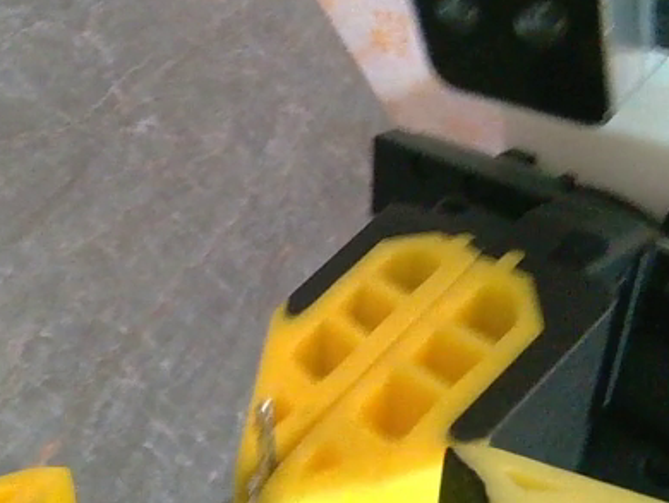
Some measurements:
Query: I need to know: is the point at 359,109 nearer the camera than the point at 234,146 is?
Result: no
Query: What's the z-distance of the point at 141,402 from the camera?
Result: 356 mm
Query: Which of the point at 179,21 or the point at 529,91 is the shorter distance from the camera?
Result: the point at 529,91
Query: Tell me how far into the scene the point at 560,404 sits, measured from the camera.
Result: 120 mm
